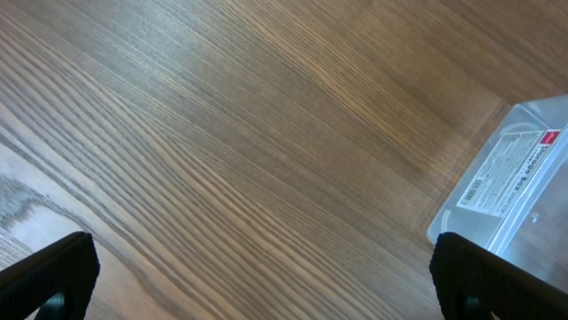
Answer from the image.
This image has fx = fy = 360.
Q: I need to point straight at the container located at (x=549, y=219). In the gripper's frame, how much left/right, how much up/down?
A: right 275 mm, then down 161 mm
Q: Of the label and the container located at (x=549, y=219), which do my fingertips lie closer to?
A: the label
